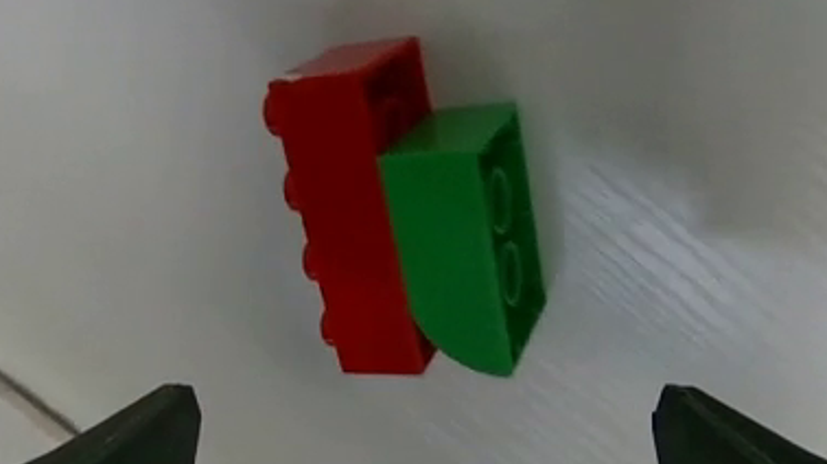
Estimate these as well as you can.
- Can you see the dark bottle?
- nope
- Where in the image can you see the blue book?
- blue book not visible
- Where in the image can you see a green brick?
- (473, 237)
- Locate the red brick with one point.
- (348, 204)
